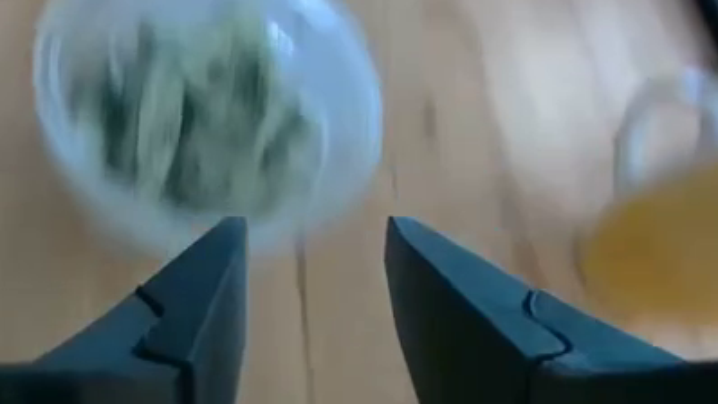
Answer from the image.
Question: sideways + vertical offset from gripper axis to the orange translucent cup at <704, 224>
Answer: right: 6.5 inches / down: 2.2 inches

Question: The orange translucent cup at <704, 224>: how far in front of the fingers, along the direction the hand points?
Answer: 4.6 inches

